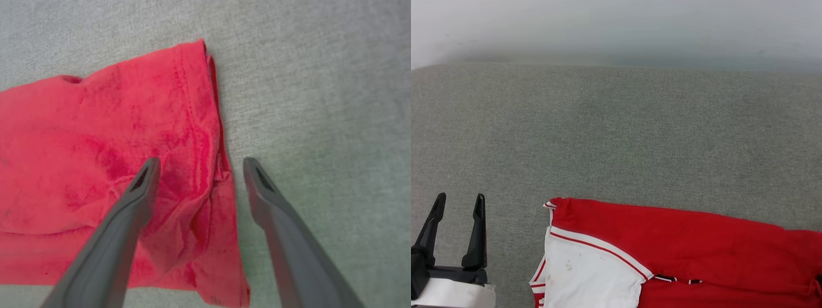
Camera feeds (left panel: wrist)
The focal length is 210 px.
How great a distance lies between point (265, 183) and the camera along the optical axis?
91 millimetres

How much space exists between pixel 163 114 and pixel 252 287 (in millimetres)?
106

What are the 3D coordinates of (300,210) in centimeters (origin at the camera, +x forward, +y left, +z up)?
(10.7, -4.8, -2.9)

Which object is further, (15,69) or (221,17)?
(15,69)

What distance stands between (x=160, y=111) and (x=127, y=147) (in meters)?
0.029

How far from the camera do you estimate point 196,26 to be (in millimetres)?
124

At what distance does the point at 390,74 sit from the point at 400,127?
0.086 feet

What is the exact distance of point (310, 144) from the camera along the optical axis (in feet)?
0.348

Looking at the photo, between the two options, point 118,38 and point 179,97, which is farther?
point 118,38

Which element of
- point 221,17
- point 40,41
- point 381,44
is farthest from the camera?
point 40,41

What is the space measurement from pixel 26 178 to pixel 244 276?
157mm

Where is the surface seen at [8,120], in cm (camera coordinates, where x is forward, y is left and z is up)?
(13.7, 13.7, 2.3)

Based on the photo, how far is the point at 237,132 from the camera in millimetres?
115

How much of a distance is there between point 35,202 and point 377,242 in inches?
8.01

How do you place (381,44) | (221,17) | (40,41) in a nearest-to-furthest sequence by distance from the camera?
(381,44), (221,17), (40,41)

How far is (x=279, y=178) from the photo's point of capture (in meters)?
0.109

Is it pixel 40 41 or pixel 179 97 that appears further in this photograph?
pixel 40 41

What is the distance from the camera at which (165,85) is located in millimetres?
115

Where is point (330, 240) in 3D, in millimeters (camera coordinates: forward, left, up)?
(104, -61, -42)

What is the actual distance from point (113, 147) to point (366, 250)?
0.144 m

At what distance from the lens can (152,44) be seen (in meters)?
0.129

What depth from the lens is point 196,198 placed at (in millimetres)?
114

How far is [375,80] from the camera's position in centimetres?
10.0
